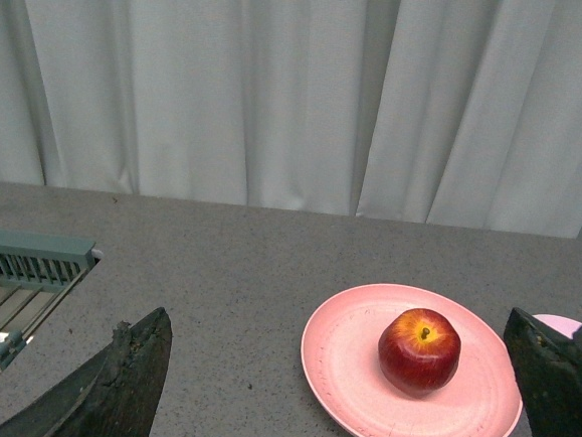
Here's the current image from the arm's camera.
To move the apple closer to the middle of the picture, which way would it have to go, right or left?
left
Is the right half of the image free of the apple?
no
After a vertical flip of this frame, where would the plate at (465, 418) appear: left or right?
right
